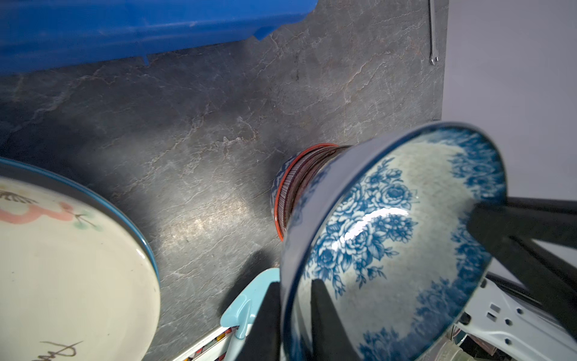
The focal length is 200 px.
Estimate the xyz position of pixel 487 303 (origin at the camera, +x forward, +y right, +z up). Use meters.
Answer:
(0.237, 0.228, -0.138)

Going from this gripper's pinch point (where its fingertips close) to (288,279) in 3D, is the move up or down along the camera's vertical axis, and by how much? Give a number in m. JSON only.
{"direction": "up", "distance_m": 0.020}

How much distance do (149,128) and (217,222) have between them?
0.105 metres

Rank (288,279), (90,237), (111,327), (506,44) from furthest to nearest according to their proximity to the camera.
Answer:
1. (506,44)
2. (111,327)
3. (90,237)
4. (288,279)

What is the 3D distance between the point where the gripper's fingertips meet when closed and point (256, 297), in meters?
0.190

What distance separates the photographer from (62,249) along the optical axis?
0.444ft

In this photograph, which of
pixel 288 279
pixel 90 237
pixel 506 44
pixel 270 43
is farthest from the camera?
pixel 506 44

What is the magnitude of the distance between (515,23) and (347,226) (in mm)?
472

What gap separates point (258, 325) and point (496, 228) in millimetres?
115

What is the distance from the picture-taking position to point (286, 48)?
0.224 meters

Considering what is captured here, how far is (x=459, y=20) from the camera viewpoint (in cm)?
37.2

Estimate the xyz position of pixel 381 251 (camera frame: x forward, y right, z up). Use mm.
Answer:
(135, 59, -46)

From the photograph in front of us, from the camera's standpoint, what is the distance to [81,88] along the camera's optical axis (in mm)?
149

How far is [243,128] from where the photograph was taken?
21.7cm

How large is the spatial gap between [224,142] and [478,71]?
0.482 metres

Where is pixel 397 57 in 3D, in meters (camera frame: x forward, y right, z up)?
(0.321, 0.165, 0.177)

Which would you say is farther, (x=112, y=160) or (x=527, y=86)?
(x=527, y=86)

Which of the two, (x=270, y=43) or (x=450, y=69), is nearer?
(x=270, y=43)

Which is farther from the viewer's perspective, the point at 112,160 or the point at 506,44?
the point at 506,44

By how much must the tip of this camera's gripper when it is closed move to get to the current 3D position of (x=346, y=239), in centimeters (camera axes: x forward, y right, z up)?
(3.5, 3.5, 1.4)

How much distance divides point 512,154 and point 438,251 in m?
0.459

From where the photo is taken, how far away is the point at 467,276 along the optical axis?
11.7cm

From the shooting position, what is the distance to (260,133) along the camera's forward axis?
22.7 cm

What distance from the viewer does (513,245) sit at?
0.310 feet

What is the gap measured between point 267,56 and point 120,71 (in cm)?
12.9

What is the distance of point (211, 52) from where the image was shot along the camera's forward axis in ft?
0.615

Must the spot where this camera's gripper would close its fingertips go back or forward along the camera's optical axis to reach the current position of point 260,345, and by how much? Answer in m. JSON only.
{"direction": "back", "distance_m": 0.034}
